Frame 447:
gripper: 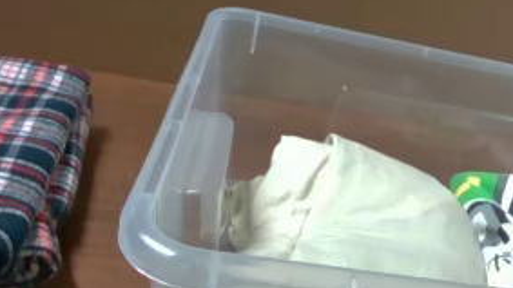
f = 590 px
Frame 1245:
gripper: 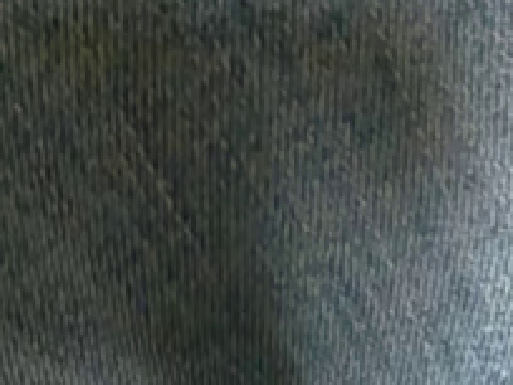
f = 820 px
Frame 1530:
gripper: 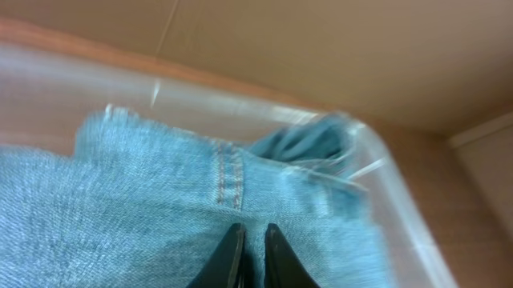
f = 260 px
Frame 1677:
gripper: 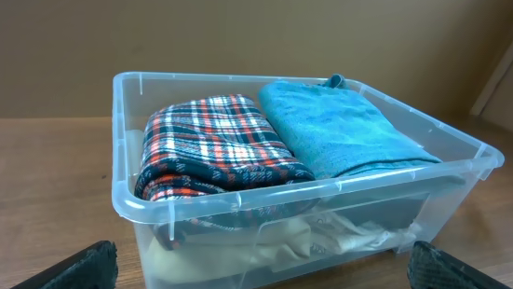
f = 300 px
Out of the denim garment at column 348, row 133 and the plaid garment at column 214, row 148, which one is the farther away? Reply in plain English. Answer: The denim garment, I'd say.
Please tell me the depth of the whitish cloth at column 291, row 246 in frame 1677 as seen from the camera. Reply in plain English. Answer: Approximately 25.7 cm.
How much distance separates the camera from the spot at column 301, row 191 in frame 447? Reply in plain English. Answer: 34.5 cm from the camera.
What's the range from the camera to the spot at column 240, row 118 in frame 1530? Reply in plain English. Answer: 32.3 cm.
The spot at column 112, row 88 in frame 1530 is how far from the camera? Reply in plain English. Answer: The depth is 25.5 cm.
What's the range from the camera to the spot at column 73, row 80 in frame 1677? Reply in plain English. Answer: 53.1 cm, roughly.
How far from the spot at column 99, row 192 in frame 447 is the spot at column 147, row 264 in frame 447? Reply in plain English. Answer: It's about 26.4 cm.
